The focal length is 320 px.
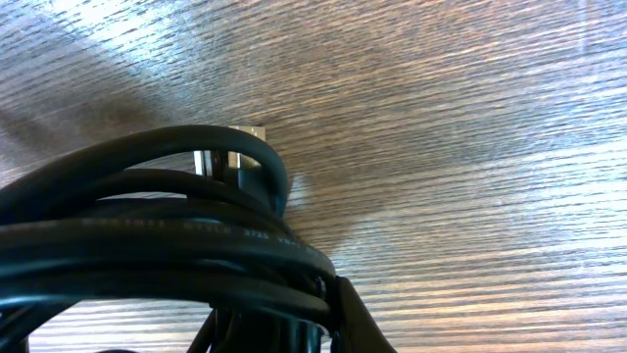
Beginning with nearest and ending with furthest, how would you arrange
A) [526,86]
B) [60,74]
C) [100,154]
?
[100,154]
[526,86]
[60,74]

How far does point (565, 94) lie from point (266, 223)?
8.5cm

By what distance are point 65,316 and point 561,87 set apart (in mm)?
243

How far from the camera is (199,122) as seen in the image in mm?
103

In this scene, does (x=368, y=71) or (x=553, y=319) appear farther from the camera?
(x=553, y=319)

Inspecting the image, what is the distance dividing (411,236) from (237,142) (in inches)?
2.71

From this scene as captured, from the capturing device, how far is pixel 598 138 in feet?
0.281

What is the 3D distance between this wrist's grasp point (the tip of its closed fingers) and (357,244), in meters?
0.029

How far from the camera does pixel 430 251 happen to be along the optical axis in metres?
0.113

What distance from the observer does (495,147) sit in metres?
0.092

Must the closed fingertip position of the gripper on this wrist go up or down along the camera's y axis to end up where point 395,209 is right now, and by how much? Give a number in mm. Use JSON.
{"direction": "up", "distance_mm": 23}

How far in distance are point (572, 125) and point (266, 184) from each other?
0.087 metres

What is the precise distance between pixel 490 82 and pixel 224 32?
0.074 metres

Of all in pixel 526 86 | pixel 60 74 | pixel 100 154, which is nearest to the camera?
pixel 100 154

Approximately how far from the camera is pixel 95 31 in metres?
0.095

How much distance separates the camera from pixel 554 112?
0.277ft

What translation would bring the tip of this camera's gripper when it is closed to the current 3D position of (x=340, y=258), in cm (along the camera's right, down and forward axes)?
(1.2, -0.3, 2.6)

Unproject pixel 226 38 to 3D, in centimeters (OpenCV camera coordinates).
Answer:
(-2.4, -3.9, 9.0)

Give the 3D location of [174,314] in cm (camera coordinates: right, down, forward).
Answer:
(-6.7, 6.9, 15.6)

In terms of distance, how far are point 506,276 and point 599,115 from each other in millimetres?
60

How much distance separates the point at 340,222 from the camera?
4.44 inches

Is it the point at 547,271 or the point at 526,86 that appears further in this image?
the point at 547,271

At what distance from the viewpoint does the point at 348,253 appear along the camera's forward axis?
11.9 cm

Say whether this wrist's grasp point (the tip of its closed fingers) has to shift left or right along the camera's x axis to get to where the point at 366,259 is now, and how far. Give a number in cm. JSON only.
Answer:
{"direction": "right", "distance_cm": 2.1}

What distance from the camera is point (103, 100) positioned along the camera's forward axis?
10.6 centimetres

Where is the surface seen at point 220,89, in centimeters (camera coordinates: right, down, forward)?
(-2.7, -2.6, 9.7)
